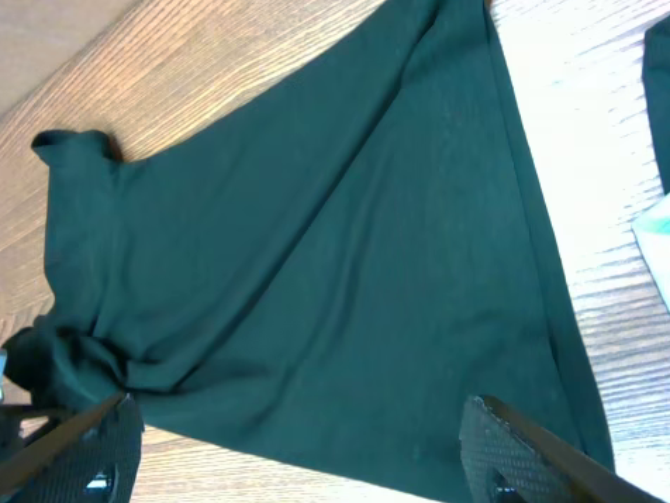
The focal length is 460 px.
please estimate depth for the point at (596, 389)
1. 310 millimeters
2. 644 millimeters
1. 310 millimeters
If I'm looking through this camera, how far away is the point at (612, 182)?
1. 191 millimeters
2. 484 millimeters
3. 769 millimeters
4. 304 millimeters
4. 304 millimeters
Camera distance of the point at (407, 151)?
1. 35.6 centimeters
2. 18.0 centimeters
1. 35.6 centimeters
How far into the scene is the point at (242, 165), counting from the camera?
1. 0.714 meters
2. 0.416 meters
2. 0.416 meters
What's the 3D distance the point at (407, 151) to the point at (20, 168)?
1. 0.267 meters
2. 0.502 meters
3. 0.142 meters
2. 0.502 meters
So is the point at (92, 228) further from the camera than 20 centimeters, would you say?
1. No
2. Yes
2. Yes
